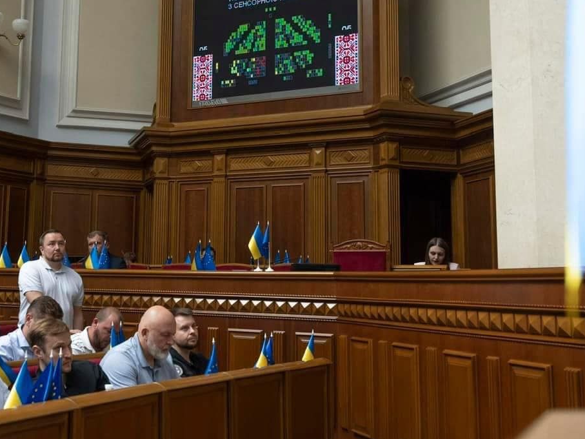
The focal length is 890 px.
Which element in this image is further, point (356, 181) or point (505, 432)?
point (356, 181)

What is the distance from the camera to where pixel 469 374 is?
4.88 m

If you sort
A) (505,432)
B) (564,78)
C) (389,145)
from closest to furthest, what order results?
(505,432)
(564,78)
(389,145)

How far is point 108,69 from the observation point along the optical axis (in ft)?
39.5

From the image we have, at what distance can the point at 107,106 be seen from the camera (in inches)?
473

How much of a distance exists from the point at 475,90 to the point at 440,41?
1.14 meters

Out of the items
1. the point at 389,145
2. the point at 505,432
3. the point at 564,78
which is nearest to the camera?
the point at 505,432

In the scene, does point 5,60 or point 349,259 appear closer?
point 349,259

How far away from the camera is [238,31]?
11116 mm

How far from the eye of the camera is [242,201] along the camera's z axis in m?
10.9

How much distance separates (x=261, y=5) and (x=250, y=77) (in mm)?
927

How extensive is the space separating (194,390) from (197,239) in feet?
24.6

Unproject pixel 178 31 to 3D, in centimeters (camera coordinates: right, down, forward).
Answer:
(-148, -246, 1146)

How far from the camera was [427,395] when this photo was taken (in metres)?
5.23

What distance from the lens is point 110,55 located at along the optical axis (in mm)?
12086

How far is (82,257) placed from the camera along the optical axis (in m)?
10.6

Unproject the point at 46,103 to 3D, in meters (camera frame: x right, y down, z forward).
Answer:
(-3.31, -1.56, 11.66)

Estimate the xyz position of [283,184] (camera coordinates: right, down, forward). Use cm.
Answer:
(-12, -42, 1070)

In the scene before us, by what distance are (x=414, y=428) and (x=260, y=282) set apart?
221cm

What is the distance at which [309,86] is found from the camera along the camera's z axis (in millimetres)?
10684

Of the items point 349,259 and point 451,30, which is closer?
point 349,259

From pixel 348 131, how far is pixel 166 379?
6.41 meters

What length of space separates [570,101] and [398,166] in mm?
8506
